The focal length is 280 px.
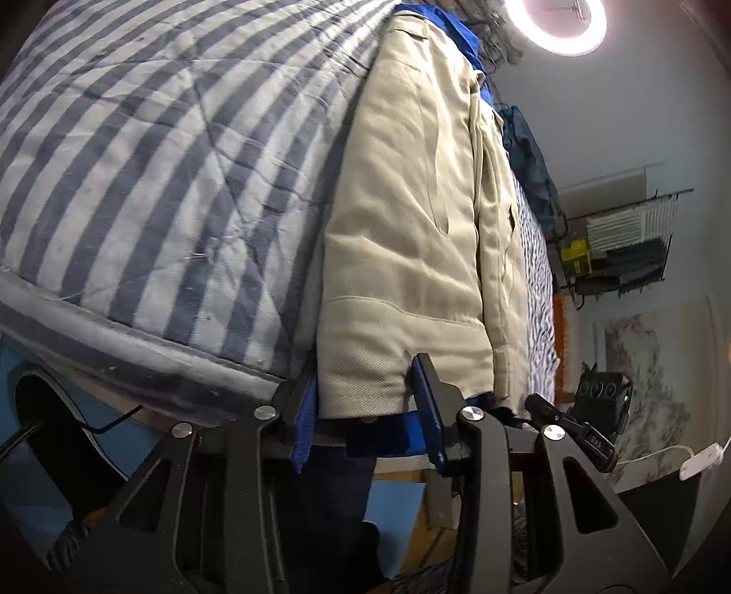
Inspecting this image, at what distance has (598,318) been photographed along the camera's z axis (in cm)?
278.4

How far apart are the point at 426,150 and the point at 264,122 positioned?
0.359 feet

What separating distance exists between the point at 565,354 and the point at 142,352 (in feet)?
7.274

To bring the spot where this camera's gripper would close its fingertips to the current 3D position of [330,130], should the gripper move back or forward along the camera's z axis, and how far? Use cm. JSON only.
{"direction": "forward", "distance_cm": 2.8}

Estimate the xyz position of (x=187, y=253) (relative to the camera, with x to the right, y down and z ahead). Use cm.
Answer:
(-7.0, -1.4, 9.4)

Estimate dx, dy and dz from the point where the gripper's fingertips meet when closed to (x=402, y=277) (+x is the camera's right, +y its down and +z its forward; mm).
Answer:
(18, -41, 3)

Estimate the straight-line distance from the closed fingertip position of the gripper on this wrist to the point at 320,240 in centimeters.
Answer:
6.4

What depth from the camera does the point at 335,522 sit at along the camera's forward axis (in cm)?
32.3

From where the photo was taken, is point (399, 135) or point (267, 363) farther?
point (399, 135)

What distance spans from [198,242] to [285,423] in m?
0.077

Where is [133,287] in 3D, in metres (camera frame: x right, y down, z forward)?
(-0.084, -0.001, 0.076)

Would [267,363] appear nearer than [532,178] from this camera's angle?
Yes

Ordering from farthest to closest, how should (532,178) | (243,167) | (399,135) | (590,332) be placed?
(590,332) → (532,178) → (399,135) → (243,167)

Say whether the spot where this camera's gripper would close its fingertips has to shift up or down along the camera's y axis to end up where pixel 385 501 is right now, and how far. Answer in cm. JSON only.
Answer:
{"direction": "down", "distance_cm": 44.8}

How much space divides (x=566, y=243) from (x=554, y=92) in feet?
4.571

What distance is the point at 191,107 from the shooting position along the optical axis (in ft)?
0.316

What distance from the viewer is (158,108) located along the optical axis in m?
0.083

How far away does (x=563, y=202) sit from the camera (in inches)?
84.30

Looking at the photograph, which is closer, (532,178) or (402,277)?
(402,277)

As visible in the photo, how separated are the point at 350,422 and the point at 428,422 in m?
0.054

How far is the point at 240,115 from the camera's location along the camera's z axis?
116 mm

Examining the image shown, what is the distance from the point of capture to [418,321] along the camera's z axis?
0.135 meters

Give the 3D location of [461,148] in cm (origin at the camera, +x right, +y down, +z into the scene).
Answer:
(9.8, -14.4, 24.9)

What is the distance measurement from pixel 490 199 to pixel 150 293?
0.293m

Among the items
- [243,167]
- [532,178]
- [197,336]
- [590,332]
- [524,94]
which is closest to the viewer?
[197,336]

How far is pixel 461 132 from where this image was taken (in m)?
0.259

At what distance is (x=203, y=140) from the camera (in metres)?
0.101
